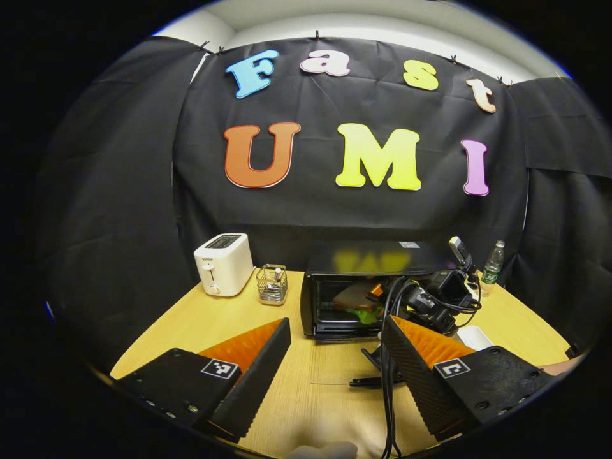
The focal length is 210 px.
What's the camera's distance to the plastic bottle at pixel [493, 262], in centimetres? 39.5 cm.
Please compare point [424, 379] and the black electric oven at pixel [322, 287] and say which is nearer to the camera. Point [424, 379] is nearer the lens.
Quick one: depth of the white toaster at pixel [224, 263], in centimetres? It's 49.5 cm away.
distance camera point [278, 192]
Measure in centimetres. Roughly 71.0 cm from the viewpoint.
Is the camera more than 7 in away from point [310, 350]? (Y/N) Y.
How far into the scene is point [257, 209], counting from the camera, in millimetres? It's roughly 724 mm from the lens.
